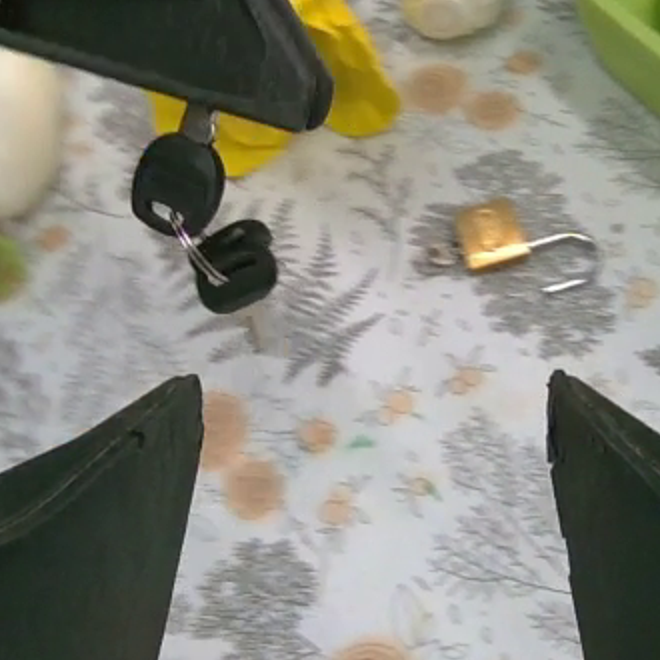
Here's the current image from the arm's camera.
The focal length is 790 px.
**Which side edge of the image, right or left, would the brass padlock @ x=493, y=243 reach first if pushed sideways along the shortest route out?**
Right.

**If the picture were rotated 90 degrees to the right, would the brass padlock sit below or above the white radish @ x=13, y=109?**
Below.

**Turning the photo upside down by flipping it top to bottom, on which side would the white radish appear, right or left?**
Left.

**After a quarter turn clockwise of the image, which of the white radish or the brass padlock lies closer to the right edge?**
The white radish.

